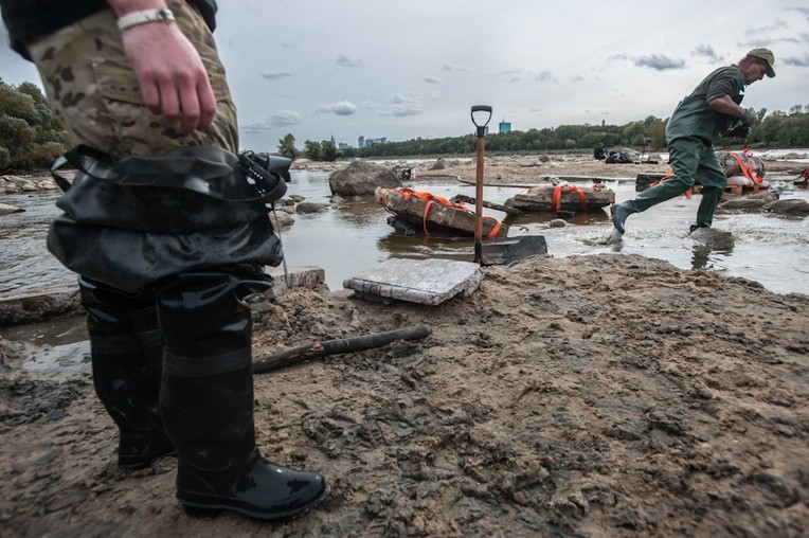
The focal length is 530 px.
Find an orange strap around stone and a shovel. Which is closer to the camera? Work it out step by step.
Orange strap around stone: pixel (443, 202), depth ≈ 415.2 cm
Shovel: pixel (507, 245), depth ≈ 341.2 cm
Compare the depths: 341.2 < 415.2
Closer to the camera: shovel
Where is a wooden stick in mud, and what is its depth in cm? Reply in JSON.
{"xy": [338, 346], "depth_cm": 187.0}
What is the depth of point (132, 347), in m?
1.35
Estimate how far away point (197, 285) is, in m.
1.20
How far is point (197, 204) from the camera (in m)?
1.19
